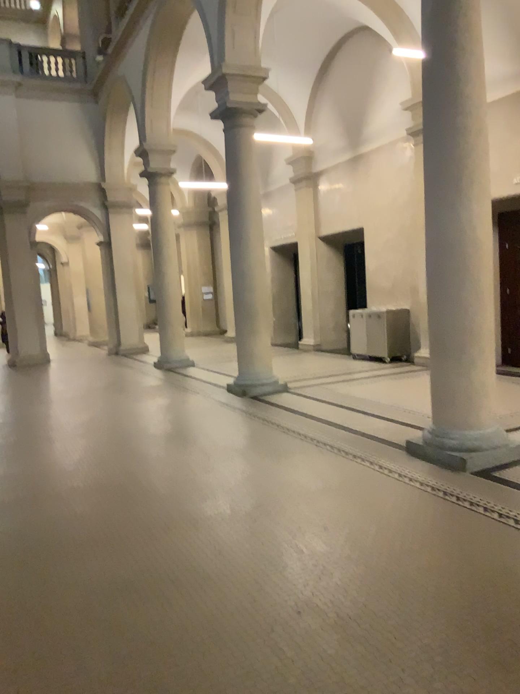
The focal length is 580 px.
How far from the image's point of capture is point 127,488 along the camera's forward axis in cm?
461

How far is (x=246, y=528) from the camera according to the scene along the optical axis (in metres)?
3.75

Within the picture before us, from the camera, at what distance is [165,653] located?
2.52 metres

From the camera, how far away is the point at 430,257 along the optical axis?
483 cm

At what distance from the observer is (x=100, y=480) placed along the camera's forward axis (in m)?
4.83

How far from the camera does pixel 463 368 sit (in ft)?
15.9

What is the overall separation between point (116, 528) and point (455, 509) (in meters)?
2.28

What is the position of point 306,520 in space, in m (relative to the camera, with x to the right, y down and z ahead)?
(0.31, 1.20, 3.83)

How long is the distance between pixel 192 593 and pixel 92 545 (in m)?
0.97

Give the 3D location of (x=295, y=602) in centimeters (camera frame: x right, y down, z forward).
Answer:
(18, 130, 286)

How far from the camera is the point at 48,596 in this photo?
121 inches

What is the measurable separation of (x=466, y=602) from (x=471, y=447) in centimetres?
213

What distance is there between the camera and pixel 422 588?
2.92 meters

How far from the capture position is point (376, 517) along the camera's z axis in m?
3.81

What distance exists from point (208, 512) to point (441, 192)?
3.12m

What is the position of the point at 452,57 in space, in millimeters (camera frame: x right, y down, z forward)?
(1544, -2252, 4598)

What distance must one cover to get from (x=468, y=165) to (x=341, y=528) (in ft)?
10.0
